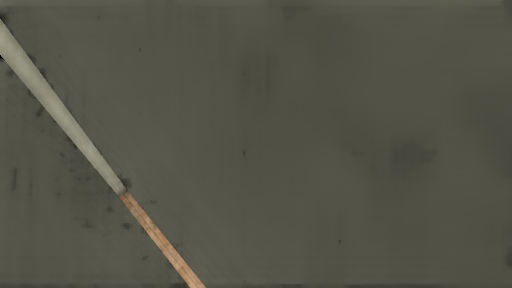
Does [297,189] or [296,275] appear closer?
[297,189]

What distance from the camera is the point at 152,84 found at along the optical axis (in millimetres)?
144

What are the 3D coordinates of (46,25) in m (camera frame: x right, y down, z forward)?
(-0.235, -0.133, 0.292)

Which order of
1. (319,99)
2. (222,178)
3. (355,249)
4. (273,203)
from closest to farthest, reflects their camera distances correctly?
(319,99)
(355,249)
(273,203)
(222,178)

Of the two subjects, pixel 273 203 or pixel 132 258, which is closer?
pixel 273 203

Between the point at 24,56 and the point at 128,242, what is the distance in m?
1.23

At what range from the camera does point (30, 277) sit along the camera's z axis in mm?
83

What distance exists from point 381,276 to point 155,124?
166 millimetres

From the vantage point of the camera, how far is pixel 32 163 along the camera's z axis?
199mm

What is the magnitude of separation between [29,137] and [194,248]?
41.2cm

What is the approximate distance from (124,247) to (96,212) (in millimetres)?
55

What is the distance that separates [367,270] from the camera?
91 millimetres

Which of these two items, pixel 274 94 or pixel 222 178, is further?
pixel 222 178

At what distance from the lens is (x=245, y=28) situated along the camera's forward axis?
6.6cm

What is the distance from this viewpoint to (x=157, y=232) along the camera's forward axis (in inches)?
82.72

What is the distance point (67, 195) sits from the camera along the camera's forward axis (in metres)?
0.23

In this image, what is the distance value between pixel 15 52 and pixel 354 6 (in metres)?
1.54

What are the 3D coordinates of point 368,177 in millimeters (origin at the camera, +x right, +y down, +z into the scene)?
(28, 8, 65)

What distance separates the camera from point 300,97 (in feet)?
0.22

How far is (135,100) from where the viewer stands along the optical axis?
0.19 meters

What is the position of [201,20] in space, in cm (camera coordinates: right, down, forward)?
(-1.6, -3.7, 7.7)

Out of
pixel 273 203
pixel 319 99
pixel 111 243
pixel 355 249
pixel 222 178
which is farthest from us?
pixel 111 243

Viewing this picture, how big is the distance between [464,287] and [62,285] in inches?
5.14
